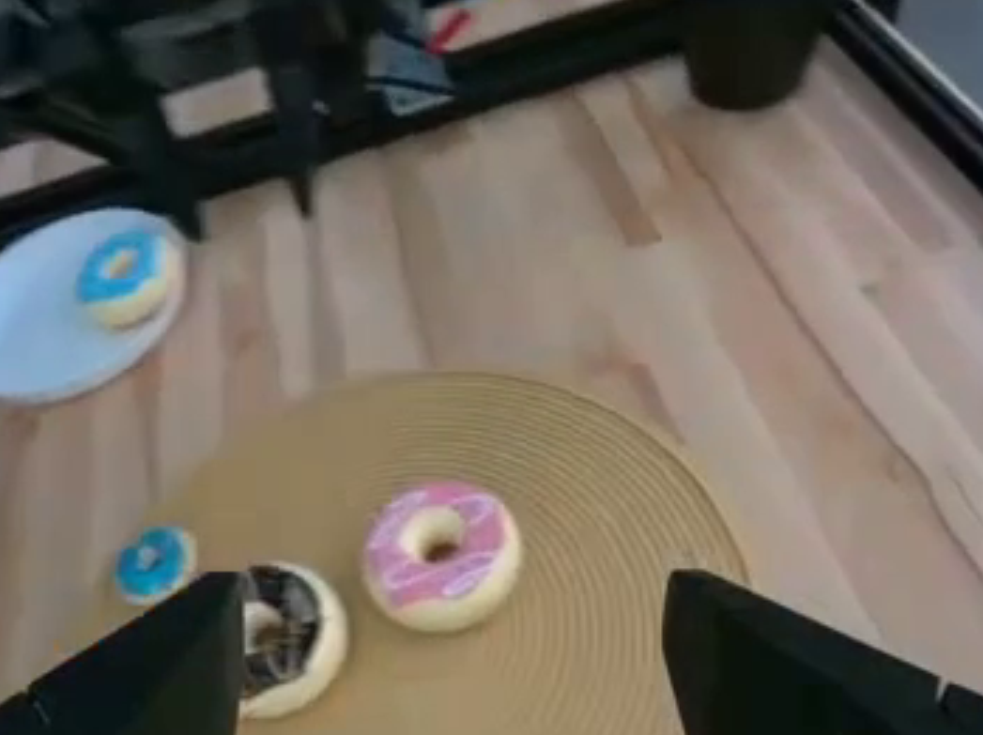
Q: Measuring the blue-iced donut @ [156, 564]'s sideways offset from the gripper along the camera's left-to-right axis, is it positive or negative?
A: Negative
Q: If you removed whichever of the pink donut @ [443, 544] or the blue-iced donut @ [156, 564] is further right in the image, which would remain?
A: The blue-iced donut
